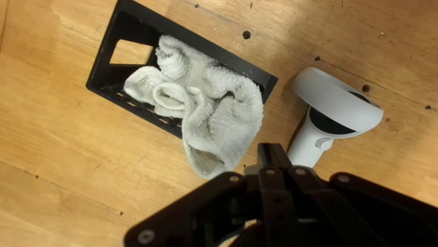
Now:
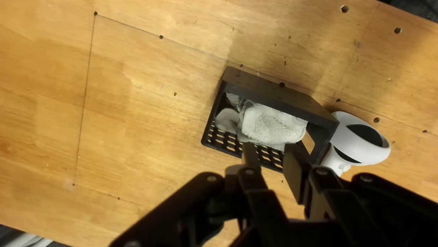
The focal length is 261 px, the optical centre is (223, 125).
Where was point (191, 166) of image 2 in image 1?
[130, 138]
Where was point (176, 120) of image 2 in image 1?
hidden
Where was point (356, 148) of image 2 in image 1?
[334, 102]
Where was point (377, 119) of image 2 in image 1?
[367, 88]
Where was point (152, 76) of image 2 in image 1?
[86, 14]
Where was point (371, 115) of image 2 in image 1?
[359, 81]
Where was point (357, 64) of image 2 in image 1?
[342, 11]
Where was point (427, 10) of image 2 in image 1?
out of view
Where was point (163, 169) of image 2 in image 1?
[94, 140]
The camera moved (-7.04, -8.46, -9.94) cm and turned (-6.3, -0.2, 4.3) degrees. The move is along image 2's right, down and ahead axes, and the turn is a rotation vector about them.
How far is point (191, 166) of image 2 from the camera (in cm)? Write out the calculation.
Same point in image 1: (130, 138)
Lens distortion: small
Without the rotation = (130, 138) rotated by (6.3, 0.2, -4.3) degrees = (131, 116)
Parallax in x = 131 - 191 = -60 px
Pixels from centre = 131 - 223 = -92 px
Depth = (focal length × move right - pixels from centre × move ahead) / parallax = (261 × (-7.04) - (-92) × (-9.94)) / (-60) = (-1837.44 - 914.48) / (-60) = -2751.92 / (-60) = 45.9 cm
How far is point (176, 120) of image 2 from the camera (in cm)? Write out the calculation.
Same point in image 1: hidden, so can't triangulate
Depth ≈ 43.4 cm
